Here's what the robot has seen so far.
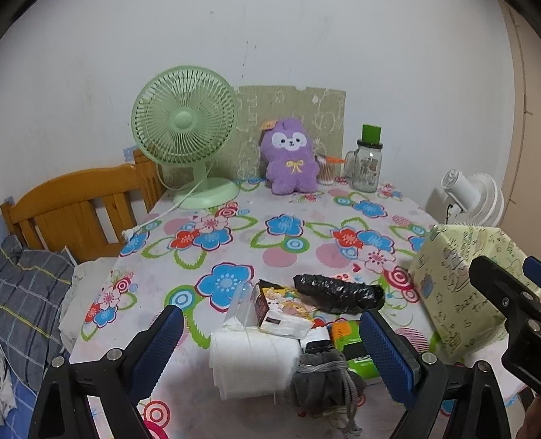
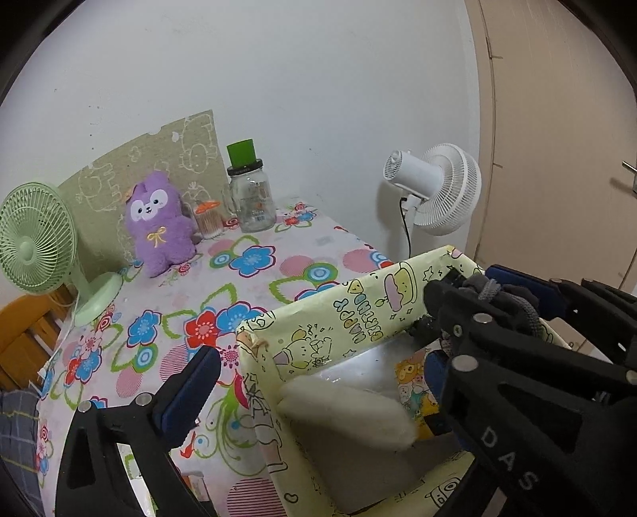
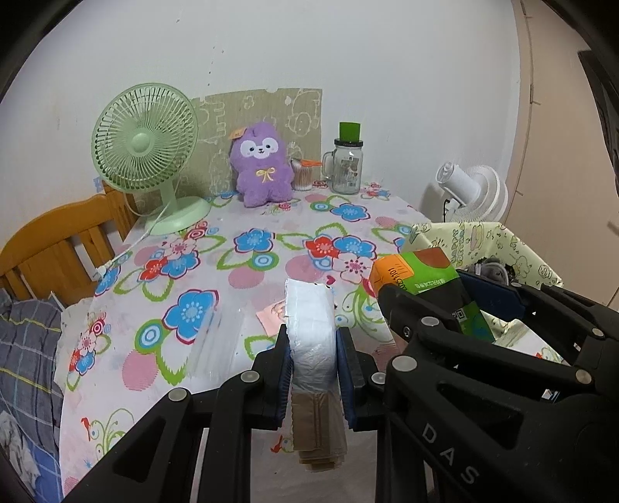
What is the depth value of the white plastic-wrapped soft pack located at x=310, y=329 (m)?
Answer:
0.106 meters
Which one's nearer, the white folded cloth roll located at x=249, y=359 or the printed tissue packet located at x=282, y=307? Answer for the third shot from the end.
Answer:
the white folded cloth roll
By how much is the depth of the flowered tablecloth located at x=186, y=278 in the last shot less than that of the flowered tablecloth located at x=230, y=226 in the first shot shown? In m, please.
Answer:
0.106 meters
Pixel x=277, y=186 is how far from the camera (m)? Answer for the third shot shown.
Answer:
0.516 meters
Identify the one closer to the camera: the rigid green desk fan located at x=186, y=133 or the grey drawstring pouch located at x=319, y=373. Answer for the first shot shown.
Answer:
the grey drawstring pouch
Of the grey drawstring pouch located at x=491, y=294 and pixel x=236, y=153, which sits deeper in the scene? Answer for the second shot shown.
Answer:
pixel x=236, y=153
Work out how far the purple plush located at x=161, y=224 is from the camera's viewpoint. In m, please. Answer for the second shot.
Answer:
0.394 meters
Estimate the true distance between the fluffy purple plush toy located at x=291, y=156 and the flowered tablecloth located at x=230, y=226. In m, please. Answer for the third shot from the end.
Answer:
0.240 meters
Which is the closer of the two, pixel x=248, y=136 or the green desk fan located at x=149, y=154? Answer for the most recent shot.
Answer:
the green desk fan located at x=149, y=154
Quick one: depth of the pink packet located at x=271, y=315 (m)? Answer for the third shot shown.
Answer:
0.273 meters
